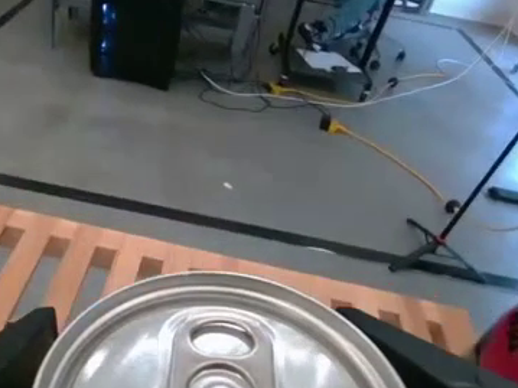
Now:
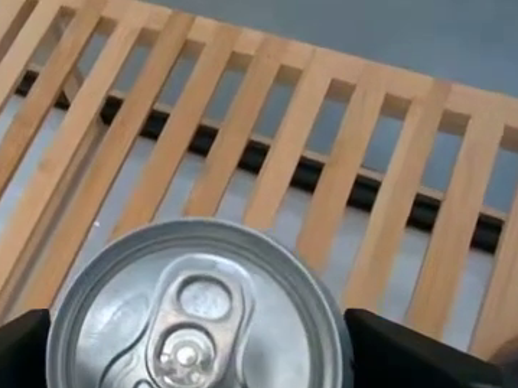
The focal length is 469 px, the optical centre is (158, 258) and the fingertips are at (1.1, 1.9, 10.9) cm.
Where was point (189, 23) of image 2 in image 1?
[8, 214]
